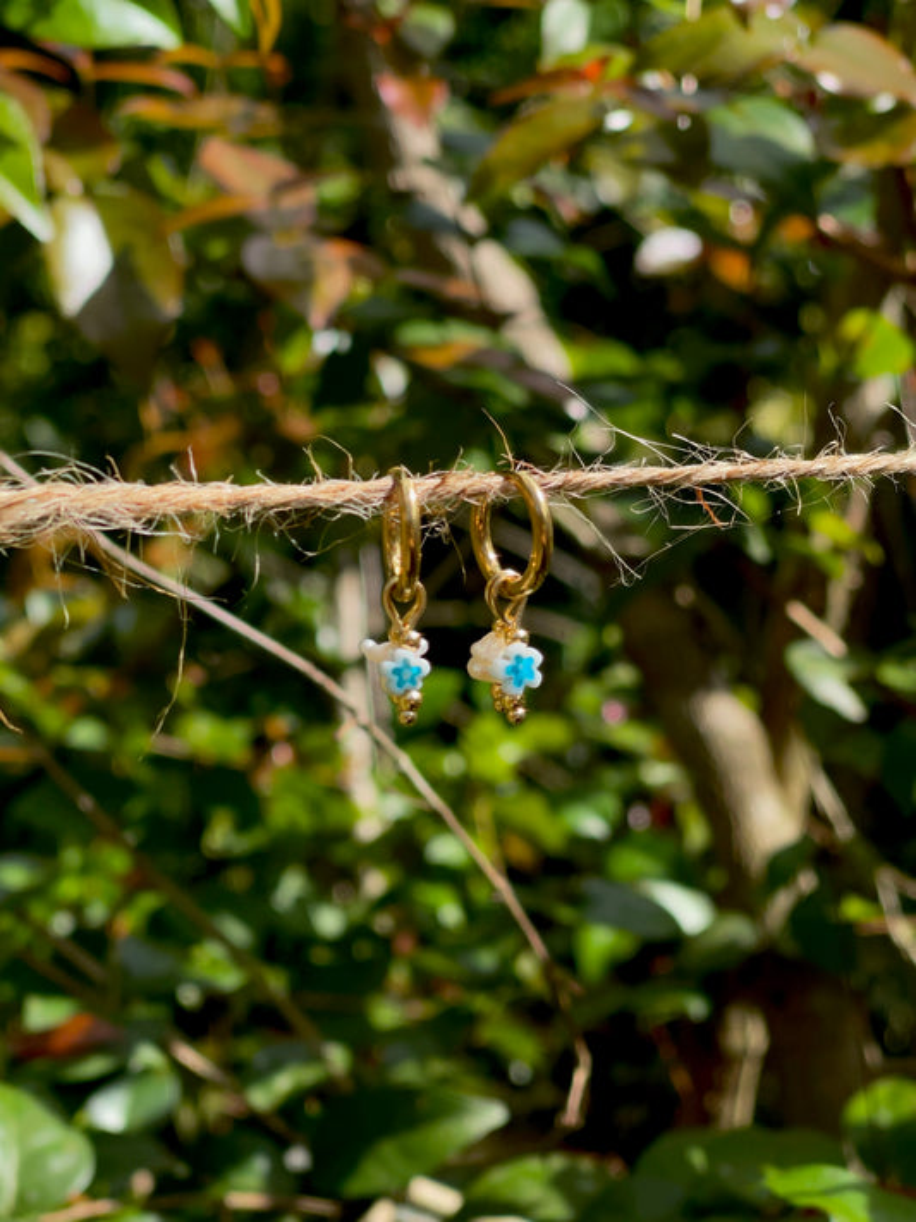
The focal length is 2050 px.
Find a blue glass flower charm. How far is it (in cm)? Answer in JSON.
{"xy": [507, 669], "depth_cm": 23.0}
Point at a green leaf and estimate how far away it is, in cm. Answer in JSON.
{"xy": [396, 1136], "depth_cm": 32.7}
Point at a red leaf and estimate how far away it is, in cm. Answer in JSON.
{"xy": [66, 1038], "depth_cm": 33.9}
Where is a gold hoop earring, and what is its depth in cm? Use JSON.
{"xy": [403, 592], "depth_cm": 22.2}
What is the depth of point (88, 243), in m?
0.305
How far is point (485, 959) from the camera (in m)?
0.412
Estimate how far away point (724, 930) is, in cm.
38.0
